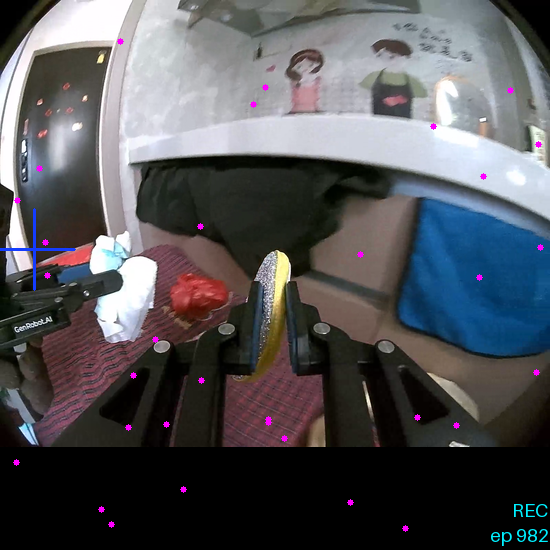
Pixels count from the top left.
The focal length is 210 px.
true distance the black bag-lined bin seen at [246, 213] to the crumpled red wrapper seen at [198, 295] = 16.8 centimetres
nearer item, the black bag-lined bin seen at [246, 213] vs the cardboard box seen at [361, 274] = The cardboard box
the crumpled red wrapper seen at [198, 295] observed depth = 34.1 centimetres
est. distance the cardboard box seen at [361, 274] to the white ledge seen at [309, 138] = 18.7 centimetres
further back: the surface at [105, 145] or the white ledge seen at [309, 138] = The surface at [105, 145]
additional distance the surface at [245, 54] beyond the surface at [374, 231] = 63.1 centimetres
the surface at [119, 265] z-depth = 14.8 centimetres
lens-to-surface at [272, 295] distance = 10.6 centimetres
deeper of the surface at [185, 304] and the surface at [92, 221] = The surface at [92, 221]
